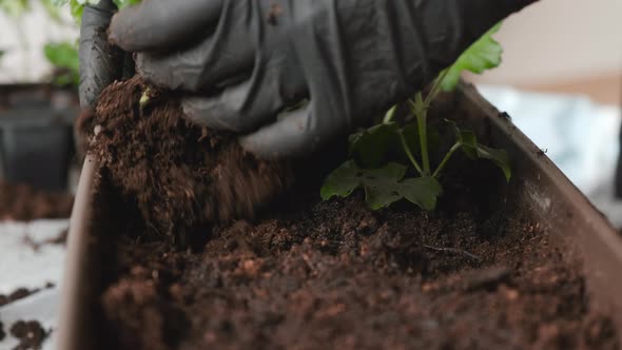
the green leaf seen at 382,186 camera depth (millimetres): 443
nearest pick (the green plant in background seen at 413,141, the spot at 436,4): spot at 436,4
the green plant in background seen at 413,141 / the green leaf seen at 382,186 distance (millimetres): 47
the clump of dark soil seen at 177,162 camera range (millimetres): 429
